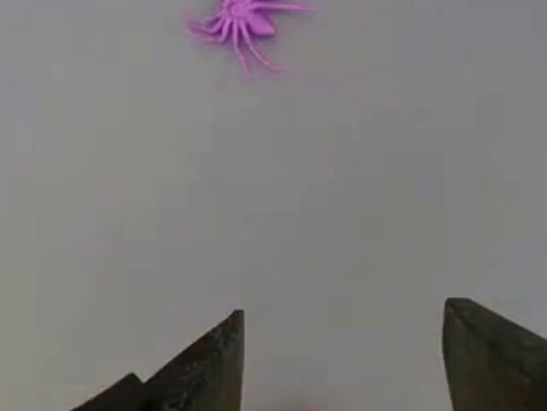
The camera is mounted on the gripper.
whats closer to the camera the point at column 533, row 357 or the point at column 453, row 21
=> The closer one is the point at column 533, row 357.
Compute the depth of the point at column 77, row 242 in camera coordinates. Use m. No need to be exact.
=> That's 0.17 metres.
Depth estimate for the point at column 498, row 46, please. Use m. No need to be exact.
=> Approximately 0.17 metres.
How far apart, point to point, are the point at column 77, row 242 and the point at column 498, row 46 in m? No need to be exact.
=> It's about 0.13 metres.
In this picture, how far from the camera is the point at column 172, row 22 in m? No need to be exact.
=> I'd estimate 0.17 metres.
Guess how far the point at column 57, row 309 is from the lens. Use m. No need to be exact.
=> Estimated at 0.17 metres.
